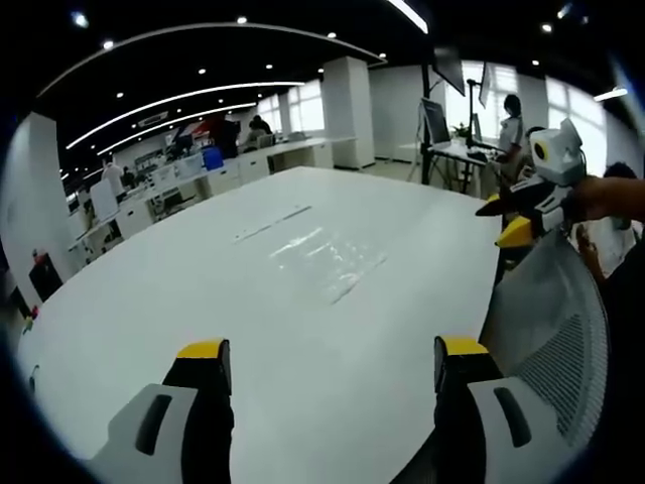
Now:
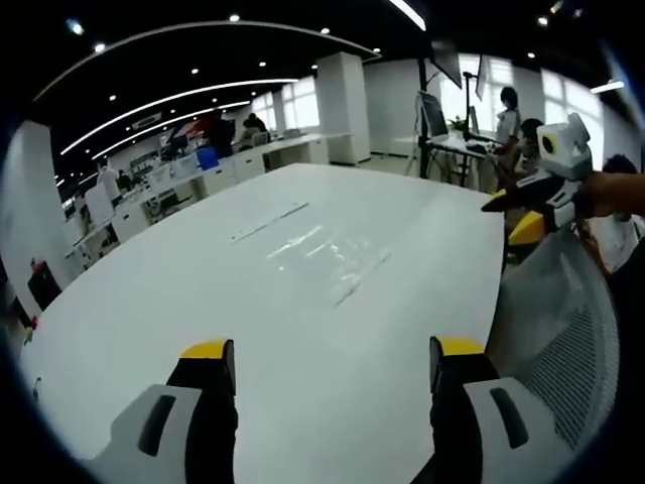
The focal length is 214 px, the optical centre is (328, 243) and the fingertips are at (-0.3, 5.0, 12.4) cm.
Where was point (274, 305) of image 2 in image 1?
[273, 301]
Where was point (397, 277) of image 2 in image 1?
[393, 279]
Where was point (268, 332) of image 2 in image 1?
[267, 327]
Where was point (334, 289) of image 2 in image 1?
[331, 288]
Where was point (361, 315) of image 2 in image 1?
[356, 313]
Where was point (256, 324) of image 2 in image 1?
[255, 319]
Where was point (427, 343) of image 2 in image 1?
[432, 342]
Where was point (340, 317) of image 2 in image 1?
[336, 314]
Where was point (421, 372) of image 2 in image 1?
[421, 374]
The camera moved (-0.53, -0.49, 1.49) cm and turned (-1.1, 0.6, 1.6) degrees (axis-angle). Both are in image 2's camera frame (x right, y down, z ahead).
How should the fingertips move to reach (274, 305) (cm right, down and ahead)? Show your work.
In image 1: (273, 301)
Lens distortion: small
Corrected for the turn = (273, 301) rotated by (1.1, -0.6, -1.6) degrees = (272, 298)
Shift in y = 298 − 305 = -7 px, too small to triangulate
Estimated depth ≈ 33.9 cm
Right of the camera ≈ -9.0 cm
Down from the camera ≈ 10.3 cm
From the fingertips = (right, down, depth) − fingertips = (-9.0, 10.3, 33.9) − (-0.3, 5.0, 12.4) = (-8.7, 5.3, 21.5) cm
Is that point where the fingertips would close? no
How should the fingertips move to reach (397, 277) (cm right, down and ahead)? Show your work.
In image 1: (393, 279)
Lens distortion: small
Corrected for the turn = (393, 279) rotated by (1.1, -0.6, -1.6) degrees = (391, 273)
Shift in x = 391 − 397 = -6 px, too small to triangulate
Estimated depth ≈ 36.1 cm
Right of the camera ≈ 12.2 cm
Down from the camera ≈ 6.1 cm
From the fingertips = (right, down, depth) − fingertips = (12.2, 6.1, 36.1) − (-0.3, 5.0, 12.4) = (12.5, 1.1, 23.7) cm
Is that point where the fingertips would close? no
